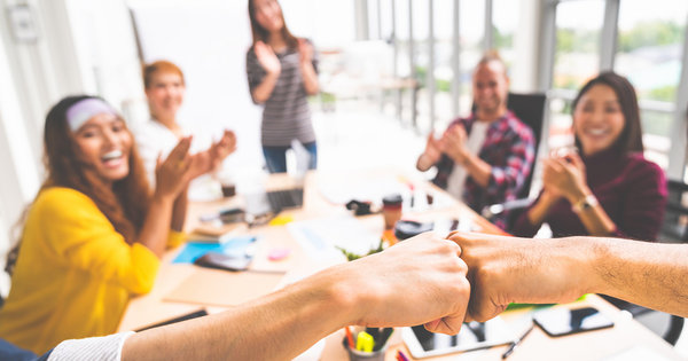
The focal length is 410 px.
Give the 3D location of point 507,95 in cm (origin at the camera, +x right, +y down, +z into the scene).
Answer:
(98, -51, 244)

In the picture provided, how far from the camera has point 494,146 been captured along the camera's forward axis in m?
2.15

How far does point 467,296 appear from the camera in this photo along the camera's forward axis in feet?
2.28

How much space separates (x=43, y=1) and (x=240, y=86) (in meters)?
1.63

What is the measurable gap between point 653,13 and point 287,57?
2675 millimetres

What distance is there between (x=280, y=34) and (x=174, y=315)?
193 cm

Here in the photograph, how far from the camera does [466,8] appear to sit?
16.3ft

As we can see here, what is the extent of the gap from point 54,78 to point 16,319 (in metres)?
2.36

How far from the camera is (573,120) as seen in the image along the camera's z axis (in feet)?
5.69

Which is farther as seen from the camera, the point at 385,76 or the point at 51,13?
the point at 385,76

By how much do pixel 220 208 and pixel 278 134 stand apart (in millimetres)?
995

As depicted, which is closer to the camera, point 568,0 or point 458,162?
point 458,162

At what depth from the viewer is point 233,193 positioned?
2010 millimetres

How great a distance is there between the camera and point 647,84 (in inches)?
124

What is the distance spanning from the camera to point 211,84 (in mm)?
3977

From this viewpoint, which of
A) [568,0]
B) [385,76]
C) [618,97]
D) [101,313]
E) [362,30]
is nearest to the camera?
[101,313]

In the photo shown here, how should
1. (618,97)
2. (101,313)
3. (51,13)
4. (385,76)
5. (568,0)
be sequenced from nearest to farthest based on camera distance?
(101,313) < (618,97) < (51,13) < (568,0) < (385,76)

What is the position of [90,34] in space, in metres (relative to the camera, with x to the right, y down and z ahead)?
(-2.16, -1.24, 3.47)

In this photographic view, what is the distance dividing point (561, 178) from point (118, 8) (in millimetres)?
4047

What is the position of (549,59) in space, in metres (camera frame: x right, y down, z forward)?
(1.96, -1.16, 3.89)

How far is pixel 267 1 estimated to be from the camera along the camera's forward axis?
216cm

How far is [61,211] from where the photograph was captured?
1.18 metres
